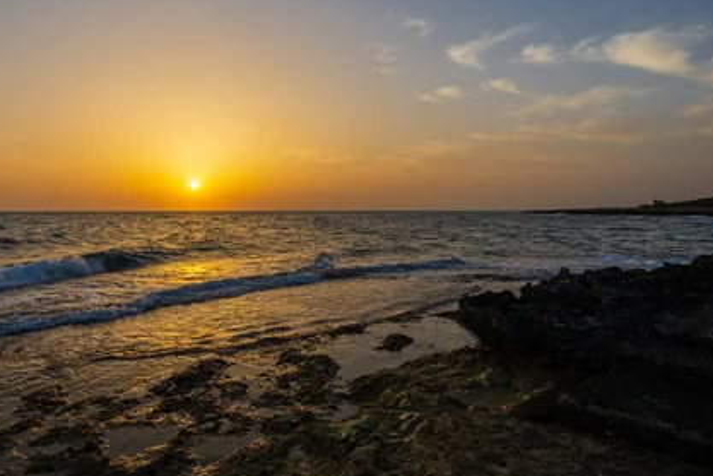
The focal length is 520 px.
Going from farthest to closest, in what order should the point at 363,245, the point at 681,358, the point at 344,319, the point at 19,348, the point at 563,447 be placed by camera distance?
the point at 363,245 → the point at 344,319 → the point at 19,348 → the point at 681,358 → the point at 563,447

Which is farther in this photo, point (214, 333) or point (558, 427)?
point (214, 333)

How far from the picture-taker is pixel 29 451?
20.0 feet

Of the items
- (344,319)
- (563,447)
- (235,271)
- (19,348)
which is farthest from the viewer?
(235,271)

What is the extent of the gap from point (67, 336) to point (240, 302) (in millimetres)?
5670

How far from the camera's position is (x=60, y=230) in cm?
5229

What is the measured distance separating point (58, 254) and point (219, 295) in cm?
1754

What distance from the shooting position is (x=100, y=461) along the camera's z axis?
589 cm

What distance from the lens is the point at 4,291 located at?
1754cm

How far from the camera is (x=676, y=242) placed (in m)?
44.2

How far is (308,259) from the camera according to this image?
29.3m

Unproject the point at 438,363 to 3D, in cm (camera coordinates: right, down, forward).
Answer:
(140, 222, 972)

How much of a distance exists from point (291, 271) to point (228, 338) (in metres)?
11.9

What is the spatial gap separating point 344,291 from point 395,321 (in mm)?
5078

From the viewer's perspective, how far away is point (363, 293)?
60.2 ft

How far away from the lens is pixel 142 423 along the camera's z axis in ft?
22.9

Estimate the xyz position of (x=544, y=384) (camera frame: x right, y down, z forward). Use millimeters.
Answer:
(2787, 2193, 8501)

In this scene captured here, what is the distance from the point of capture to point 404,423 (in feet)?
22.4

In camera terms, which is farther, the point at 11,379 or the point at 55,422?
the point at 11,379

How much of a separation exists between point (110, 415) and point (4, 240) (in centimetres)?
3620

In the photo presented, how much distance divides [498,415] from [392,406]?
4.47 ft

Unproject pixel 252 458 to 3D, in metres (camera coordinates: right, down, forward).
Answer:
(-1.18, 2.44, 5.91)

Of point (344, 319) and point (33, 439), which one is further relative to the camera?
point (344, 319)
